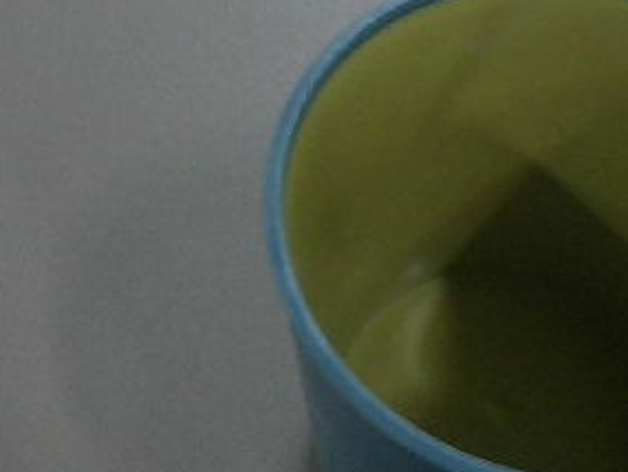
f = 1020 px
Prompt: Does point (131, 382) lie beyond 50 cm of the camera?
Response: Nope.

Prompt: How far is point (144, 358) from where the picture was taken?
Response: 23.1 cm.

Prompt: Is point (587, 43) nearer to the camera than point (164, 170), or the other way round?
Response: Point (587, 43).

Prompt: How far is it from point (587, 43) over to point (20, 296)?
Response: 14.0 cm.

